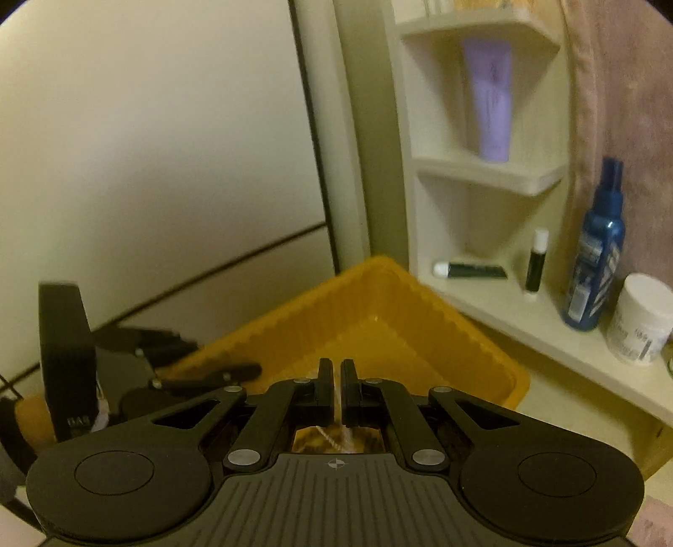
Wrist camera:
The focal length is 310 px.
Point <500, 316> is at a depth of 11 inches.
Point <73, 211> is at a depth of 12 inches.
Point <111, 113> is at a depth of 11 inches.
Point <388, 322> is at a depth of 15 inches.
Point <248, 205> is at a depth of 18 inches.
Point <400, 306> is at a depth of 14 inches.
